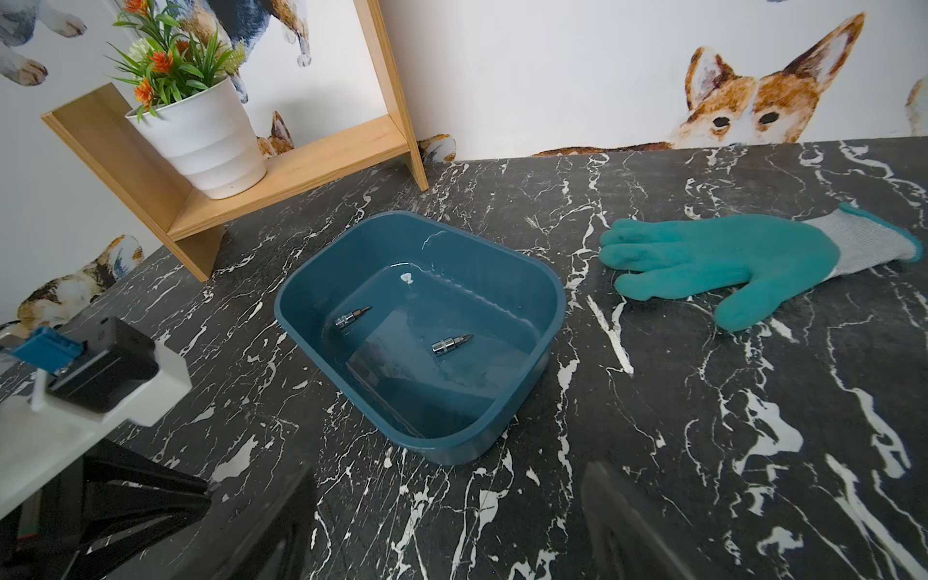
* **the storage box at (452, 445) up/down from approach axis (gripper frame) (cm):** down by 6.4
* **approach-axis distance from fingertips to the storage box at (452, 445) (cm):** 6.5
